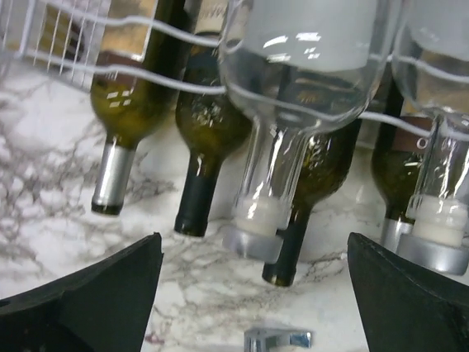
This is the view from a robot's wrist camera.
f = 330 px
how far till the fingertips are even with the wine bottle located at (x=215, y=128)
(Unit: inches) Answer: 5.8 in
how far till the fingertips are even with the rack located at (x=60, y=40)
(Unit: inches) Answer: 8.7 in
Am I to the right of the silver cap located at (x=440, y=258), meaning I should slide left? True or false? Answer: false
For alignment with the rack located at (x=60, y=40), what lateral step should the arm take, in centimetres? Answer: left by 18.1 cm
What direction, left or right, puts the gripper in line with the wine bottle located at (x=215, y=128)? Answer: left
